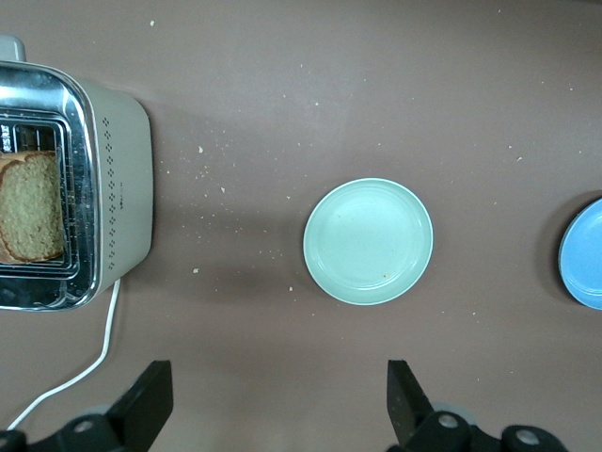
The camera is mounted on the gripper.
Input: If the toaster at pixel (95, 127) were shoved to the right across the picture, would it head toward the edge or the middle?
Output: the middle
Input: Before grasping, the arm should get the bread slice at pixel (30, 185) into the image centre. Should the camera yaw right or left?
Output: left
